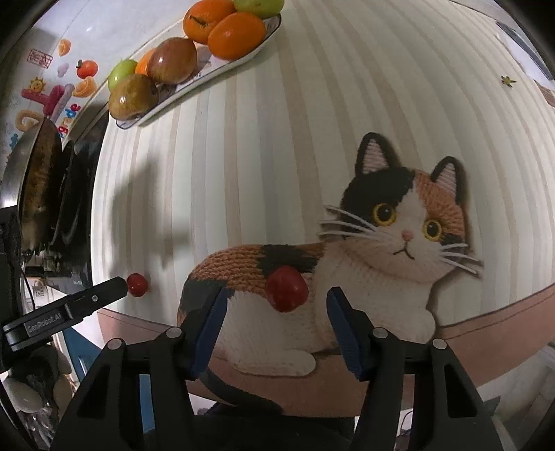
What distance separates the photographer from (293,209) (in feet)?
0.52

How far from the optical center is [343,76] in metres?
0.15

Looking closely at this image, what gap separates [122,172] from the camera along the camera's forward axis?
0.24 metres

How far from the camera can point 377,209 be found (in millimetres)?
139

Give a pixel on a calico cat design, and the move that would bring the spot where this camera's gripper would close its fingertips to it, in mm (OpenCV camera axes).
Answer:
(399,236), offset (85, -36, 3)

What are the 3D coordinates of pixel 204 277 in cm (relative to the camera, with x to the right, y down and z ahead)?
(-6.4, 3.7, 18.2)

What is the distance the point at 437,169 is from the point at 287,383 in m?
0.21

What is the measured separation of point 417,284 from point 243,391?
0.18 m

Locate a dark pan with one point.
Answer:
(38, 187)

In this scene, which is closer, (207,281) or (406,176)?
(406,176)

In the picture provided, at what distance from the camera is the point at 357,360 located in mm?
64

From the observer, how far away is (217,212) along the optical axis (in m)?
0.18

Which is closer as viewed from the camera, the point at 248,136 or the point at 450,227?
the point at 450,227

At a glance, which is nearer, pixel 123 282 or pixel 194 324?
pixel 194 324

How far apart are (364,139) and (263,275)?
5.17 inches

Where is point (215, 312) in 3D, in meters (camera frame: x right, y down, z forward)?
(-0.028, 0.035, 0.092)

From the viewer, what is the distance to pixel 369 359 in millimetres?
62

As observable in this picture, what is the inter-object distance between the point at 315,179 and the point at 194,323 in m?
0.13

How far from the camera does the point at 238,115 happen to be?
0.594 ft
